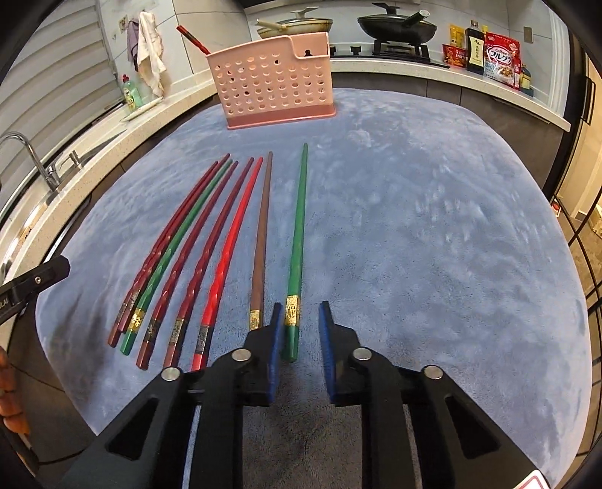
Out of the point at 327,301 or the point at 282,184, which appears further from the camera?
the point at 282,184

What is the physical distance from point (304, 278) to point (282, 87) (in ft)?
0.979

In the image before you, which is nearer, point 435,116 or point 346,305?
point 346,305

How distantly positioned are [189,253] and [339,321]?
13.3cm

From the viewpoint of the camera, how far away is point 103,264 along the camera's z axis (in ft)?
0.632

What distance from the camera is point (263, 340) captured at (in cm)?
8.9

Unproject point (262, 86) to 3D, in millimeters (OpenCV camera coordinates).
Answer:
(-61, -251, 284)

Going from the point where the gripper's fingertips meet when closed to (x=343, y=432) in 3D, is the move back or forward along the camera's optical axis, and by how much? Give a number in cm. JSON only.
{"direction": "back", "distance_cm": 3.6}

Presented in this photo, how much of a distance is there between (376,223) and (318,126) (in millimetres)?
210

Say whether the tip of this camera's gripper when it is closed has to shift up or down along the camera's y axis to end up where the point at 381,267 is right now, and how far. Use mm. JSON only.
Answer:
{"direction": "up", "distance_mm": 27}

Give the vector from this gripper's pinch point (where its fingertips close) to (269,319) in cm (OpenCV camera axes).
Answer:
(-2.1, 0.5, 1.0)

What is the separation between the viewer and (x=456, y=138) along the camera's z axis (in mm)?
255

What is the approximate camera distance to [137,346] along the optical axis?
13.4 cm

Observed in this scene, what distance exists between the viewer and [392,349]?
11.7 centimetres

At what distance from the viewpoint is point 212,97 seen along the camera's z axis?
0.603 m

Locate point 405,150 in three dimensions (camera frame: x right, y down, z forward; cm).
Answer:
(12.2, -12.1, 23.7)

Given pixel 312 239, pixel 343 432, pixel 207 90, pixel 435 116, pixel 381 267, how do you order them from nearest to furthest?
pixel 343 432 → pixel 381 267 → pixel 312 239 → pixel 435 116 → pixel 207 90

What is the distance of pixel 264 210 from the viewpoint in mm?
197

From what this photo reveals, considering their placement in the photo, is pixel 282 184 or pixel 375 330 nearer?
pixel 375 330

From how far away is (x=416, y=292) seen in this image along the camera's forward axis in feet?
0.443

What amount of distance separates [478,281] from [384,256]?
0.074m

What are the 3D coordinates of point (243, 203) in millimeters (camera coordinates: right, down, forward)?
(-54, -45, 206)

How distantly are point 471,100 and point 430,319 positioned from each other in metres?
0.785

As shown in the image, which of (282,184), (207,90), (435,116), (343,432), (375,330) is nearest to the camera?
(343,432)

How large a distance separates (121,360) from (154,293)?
0.064 m

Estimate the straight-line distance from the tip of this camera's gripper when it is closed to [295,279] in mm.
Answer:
30

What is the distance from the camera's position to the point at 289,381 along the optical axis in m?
0.114
